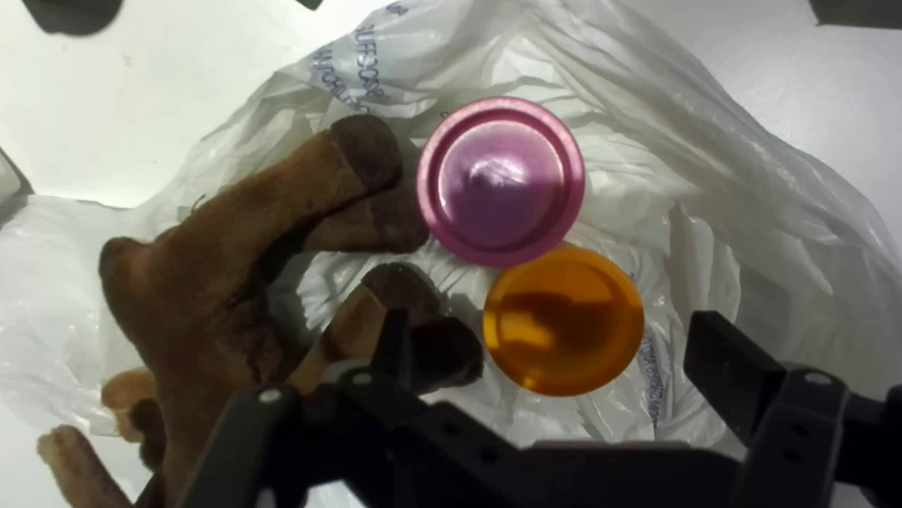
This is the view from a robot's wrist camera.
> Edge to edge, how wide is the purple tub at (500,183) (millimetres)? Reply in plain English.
The purple tub at (500,183) is approximately 51 mm in width.
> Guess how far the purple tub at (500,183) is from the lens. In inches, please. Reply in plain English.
Looking through the camera, the purple tub at (500,183) is about 6.3 in away.
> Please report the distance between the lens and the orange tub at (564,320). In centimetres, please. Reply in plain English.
Along the camera's viewing axis, the orange tub at (564,320) is 17.5 cm out.
